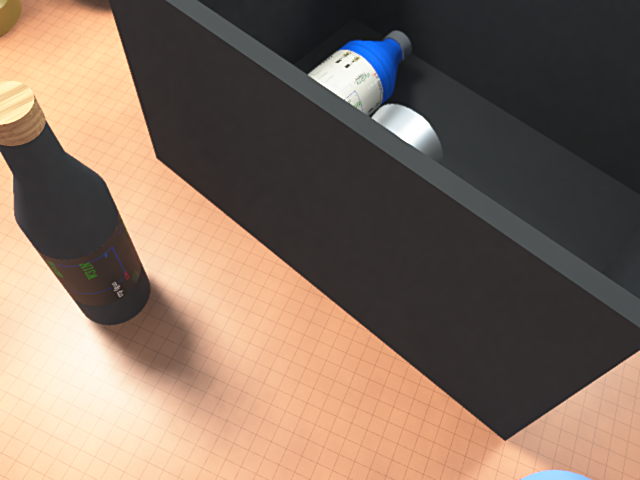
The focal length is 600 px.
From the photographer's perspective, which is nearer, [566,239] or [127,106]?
[566,239]

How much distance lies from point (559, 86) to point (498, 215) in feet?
1.061

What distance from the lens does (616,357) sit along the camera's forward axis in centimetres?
30.3

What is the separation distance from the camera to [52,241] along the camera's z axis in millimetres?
376

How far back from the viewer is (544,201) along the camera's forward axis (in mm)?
576

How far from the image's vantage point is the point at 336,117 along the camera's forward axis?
331mm

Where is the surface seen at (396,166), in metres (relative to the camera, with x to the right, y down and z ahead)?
(0.041, -0.039, 0.323)

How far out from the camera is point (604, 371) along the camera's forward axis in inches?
12.49

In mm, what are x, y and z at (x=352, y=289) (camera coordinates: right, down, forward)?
(25, 39, 471)

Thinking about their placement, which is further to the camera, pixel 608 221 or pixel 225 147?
pixel 608 221

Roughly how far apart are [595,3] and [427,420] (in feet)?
1.191

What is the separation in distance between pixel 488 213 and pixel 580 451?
10.38 inches

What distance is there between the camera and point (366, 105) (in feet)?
1.864

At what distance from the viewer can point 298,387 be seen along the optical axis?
1.566 ft

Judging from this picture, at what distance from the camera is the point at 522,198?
0.576m

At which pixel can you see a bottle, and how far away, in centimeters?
(69, 214), 36.8 centimeters

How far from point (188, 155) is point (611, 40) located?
37.0 centimetres

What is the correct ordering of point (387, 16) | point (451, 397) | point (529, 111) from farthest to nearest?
point (387, 16)
point (529, 111)
point (451, 397)
